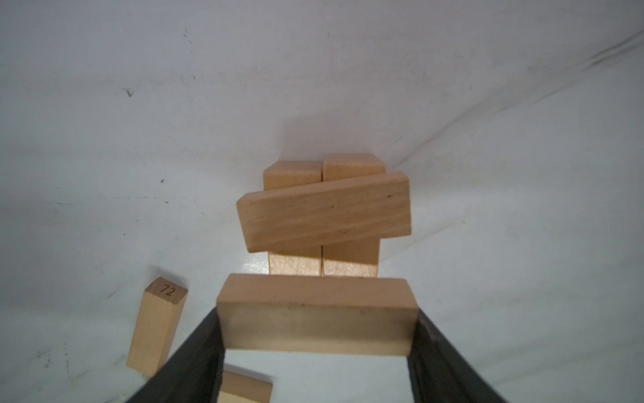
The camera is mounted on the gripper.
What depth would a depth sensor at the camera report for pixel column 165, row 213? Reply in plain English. From the lens, pixel column 165, row 213 is about 0.156 m away.
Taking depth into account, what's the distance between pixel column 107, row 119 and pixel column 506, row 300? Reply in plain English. Pixel column 107, row 119 and pixel column 506, row 300 are 0.281 m apart.
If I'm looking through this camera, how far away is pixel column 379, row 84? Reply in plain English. The z-distance from the camera to pixel column 379, row 84 is 0.123 m.
